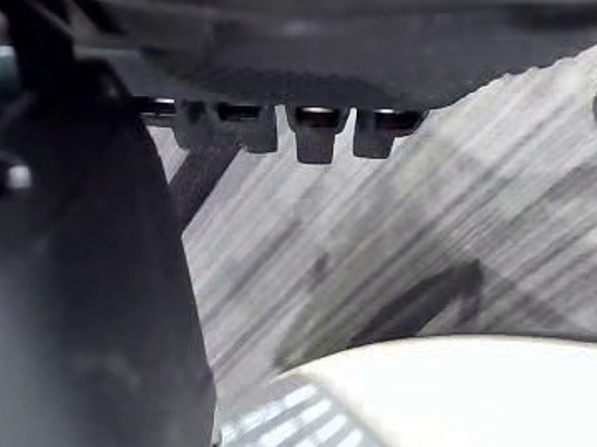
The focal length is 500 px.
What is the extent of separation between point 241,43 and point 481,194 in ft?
2.06

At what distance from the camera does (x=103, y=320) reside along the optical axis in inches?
2.68

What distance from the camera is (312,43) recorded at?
6.4 cm

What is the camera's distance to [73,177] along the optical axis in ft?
0.20

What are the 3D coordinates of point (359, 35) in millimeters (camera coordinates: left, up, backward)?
(-8, 24, -62)

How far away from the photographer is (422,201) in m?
0.69

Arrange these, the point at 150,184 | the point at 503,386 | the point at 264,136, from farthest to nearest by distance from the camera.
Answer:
the point at 503,386 → the point at 264,136 → the point at 150,184

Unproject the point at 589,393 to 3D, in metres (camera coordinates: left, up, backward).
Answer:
(-0.167, -0.097, -0.289)

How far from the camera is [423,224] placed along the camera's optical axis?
698 millimetres

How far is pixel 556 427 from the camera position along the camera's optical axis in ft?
1.01

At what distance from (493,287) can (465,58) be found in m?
0.64

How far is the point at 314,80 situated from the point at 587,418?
30.6 centimetres

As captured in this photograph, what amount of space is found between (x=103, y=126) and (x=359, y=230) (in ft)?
2.30

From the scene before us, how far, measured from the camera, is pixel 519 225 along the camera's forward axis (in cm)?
62.1

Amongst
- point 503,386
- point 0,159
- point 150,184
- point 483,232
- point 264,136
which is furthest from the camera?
point 483,232

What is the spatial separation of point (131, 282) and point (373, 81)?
0.153 ft

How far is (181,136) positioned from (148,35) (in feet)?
0.17

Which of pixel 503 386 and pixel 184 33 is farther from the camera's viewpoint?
pixel 503 386

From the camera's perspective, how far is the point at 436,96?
0.08 m

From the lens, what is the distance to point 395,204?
0.72m

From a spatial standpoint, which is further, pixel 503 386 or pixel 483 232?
pixel 483 232

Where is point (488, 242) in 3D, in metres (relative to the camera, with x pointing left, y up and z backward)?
(-0.248, -0.025, -0.648)

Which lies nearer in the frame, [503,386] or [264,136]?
[264,136]
